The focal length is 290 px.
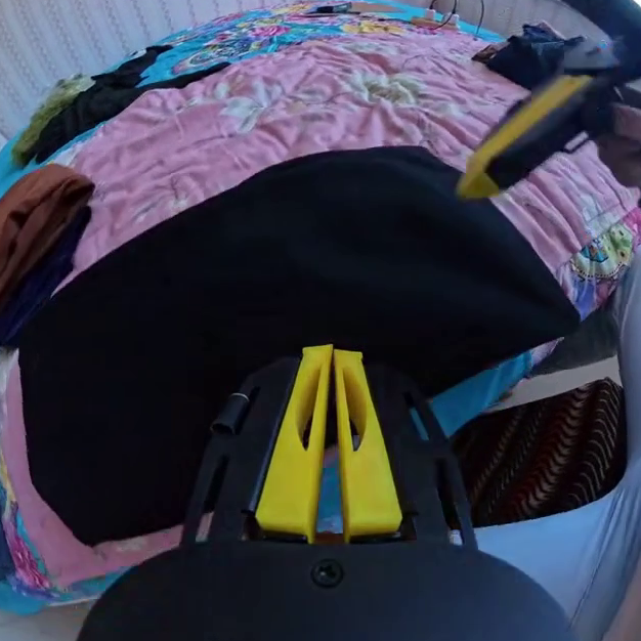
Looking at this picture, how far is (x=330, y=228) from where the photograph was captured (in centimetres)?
24.8

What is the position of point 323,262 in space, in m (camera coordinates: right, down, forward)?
(0.002, -0.048, 0.236)

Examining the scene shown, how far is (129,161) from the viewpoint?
39.3 centimetres

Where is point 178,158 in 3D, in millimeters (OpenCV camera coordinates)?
(-217, -249, 375)

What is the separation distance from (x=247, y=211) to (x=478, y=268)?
0.717ft

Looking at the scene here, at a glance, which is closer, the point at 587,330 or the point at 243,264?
the point at 243,264

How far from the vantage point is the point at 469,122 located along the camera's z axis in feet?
1.240

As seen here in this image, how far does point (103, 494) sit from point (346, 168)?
1.255 ft

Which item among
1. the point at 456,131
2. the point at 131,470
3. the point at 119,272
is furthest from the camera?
the point at 456,131

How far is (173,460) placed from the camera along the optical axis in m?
0.192

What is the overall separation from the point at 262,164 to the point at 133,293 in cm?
24.0

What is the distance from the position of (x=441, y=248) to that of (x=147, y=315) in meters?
0.261

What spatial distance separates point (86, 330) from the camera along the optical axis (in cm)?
22.0

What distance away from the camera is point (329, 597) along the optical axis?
37 millimetres

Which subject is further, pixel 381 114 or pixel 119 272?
pixel 381 114

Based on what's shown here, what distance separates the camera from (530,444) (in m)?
0.368

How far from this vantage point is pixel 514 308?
0.704 feet

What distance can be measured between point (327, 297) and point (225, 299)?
0.083 metres

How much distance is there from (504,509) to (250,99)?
816 millimetres

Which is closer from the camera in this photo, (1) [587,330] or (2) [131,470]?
(2) [131,470]

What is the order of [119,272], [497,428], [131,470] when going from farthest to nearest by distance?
[497,428], [119,272], [131,470]

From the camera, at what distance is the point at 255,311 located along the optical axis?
0.225m

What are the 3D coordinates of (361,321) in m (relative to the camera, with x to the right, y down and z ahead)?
(0.031, 0.000, 0.216)
